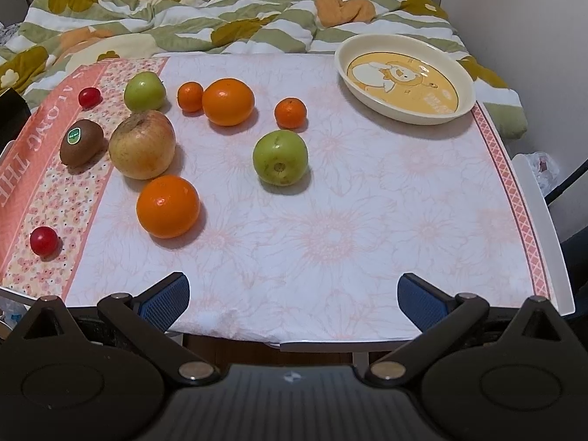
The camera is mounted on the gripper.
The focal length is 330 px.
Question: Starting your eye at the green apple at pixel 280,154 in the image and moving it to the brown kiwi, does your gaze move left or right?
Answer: left

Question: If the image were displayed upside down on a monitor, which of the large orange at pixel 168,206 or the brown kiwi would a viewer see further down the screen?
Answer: the brown kiwi

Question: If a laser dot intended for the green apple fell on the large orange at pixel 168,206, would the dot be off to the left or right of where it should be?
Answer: left

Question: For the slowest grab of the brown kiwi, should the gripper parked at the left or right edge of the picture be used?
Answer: right

